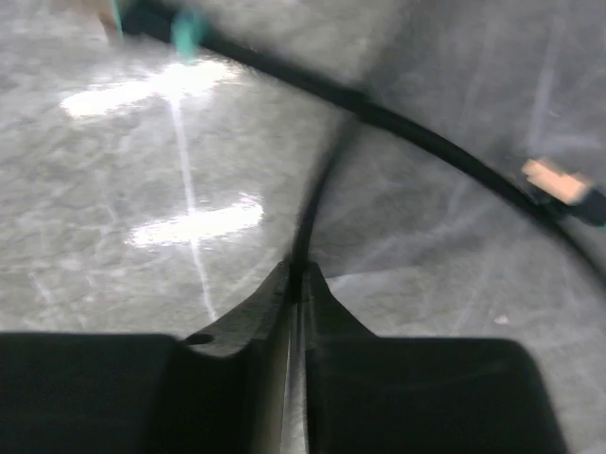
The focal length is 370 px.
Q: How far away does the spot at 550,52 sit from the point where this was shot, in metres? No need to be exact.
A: 0.11 metres
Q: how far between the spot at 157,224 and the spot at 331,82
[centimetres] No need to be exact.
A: 8 centimetres
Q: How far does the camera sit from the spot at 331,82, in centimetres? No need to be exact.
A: 12 centimetres
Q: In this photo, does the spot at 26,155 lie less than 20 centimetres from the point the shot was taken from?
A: Yes
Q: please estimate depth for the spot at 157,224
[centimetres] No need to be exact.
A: 14 centimetres
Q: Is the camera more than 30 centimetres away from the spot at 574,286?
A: No
